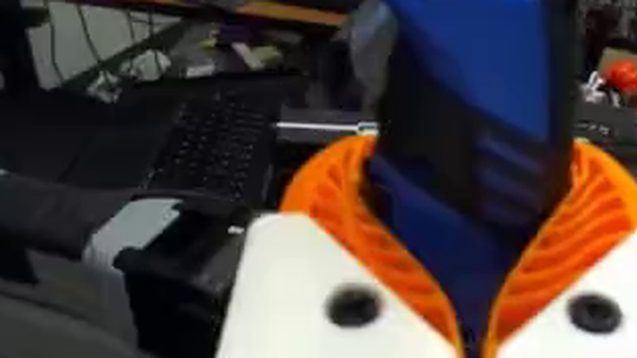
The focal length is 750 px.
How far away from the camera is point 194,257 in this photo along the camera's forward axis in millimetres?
392

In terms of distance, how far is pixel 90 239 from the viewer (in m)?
0.41

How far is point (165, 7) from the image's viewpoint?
1561 mm

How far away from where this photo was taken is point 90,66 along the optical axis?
2.94 m

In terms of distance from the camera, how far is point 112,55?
3013mm

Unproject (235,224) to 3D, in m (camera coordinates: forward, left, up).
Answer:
(0.414, 0.043, -0.024)

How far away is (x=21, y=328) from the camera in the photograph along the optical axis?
1.527 feet

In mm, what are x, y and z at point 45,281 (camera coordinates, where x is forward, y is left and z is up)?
(435, 142, -53)

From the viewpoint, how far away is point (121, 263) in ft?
1.29

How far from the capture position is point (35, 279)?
0.44m

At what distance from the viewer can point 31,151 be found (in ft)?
5.61

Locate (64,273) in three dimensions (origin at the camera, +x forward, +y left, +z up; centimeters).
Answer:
(42.2, 12.9, -4.8)
